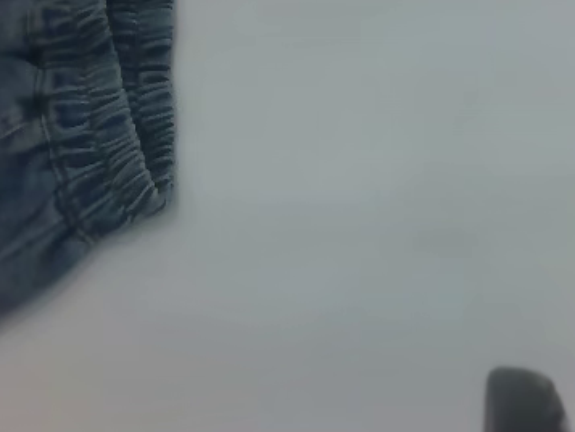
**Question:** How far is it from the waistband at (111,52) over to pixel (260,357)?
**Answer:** About 19 centimeters, straight-line.

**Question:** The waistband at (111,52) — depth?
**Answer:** It's 53 centimeters away.

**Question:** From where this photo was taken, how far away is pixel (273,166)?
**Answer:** I'd estimate 50 centimeters.

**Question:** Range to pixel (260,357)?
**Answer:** Roughly 45 centimeters from the viewpoint.

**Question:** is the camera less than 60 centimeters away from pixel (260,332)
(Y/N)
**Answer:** Y

